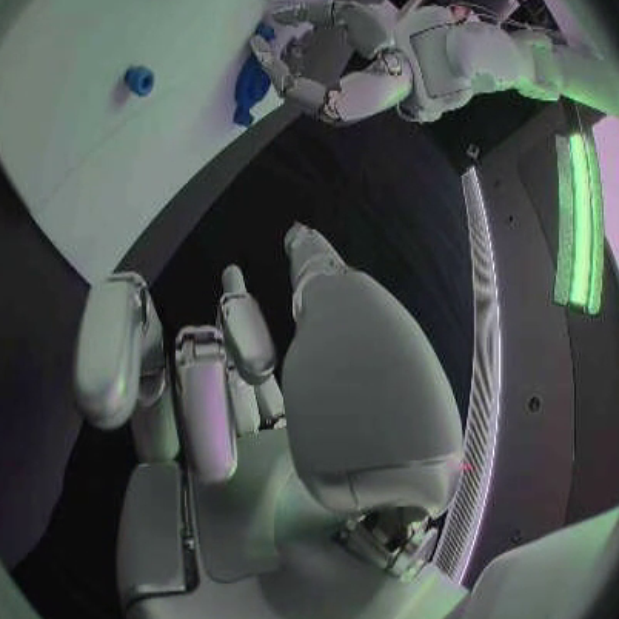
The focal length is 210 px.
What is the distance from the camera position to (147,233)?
185 millimetres

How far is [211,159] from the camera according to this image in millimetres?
233

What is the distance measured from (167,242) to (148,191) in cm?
11.2

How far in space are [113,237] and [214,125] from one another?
14.8cm

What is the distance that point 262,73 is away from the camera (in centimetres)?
17.4

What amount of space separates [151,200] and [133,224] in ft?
0.09

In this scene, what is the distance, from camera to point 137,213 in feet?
0.48

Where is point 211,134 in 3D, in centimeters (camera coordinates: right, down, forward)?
(-11.1, -16.4, 19.2)

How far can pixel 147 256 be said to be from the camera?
0.21 meters

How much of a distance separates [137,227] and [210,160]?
125mm

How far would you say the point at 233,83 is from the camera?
0.16 m

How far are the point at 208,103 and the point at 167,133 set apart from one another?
55mm

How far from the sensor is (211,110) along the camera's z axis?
16.1 centimetres

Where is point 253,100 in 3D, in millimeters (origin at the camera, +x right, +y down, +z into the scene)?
(-65, -204, 198)

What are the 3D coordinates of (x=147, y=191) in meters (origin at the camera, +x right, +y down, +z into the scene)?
(-0.149, -0.088, 0.143)

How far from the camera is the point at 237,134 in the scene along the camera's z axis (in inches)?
9.89

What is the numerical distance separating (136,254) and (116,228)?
2.64 inches

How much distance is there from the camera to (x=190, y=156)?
18.0cm
